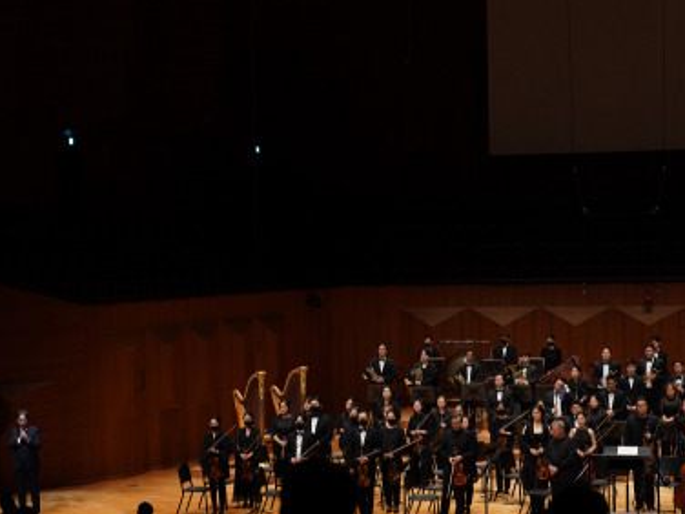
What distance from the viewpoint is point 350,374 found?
22.1m

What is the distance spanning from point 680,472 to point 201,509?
5.80 metres

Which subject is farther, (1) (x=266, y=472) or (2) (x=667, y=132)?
(2) (x=667, y=132)

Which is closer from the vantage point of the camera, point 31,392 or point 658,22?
point 31,392

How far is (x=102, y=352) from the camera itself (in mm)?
17291

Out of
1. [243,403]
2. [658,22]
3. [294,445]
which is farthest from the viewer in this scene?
[658,22]

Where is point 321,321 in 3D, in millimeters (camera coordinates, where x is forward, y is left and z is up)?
(21978, 382, -1173)

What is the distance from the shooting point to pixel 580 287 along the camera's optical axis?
2136cm

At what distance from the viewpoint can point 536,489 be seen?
14324 millimetres

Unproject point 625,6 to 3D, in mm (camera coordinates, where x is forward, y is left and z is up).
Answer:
(21393, -4899, 4334)

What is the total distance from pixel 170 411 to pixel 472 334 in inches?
244

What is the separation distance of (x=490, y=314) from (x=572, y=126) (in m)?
3.67

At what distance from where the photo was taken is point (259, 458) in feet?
48.9

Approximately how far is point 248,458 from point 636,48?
10.9 meters

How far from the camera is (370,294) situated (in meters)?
22.2

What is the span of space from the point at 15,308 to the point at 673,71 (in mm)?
11957

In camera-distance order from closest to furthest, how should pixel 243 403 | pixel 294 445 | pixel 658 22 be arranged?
pixel 294 445
pixel 243 403
pixel 658 22

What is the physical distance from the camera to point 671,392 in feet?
51.8

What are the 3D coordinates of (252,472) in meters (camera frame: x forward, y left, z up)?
(14.83, 1.11, -2.66)

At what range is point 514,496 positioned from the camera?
1566cm

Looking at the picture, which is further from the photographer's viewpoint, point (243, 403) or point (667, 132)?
point (667, 132)

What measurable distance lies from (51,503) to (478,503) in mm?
5515

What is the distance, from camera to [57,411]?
54.9 ft
